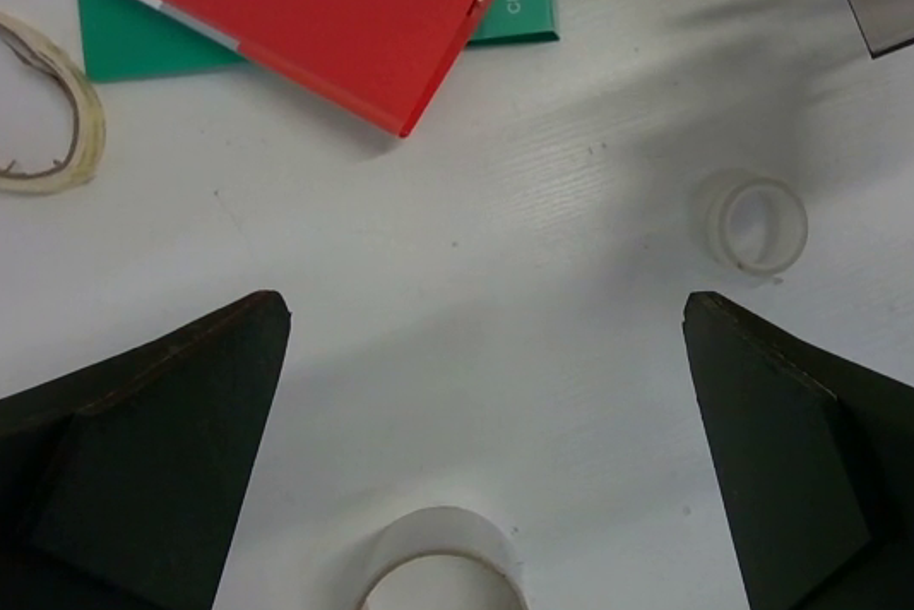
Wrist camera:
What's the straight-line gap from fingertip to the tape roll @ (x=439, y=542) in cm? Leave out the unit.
20.4
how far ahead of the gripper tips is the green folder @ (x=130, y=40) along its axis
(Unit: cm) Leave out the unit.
20.1
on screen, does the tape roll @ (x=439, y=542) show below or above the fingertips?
below
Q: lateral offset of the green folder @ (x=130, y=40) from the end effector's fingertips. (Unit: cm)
left: 18.2
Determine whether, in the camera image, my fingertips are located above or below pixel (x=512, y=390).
above
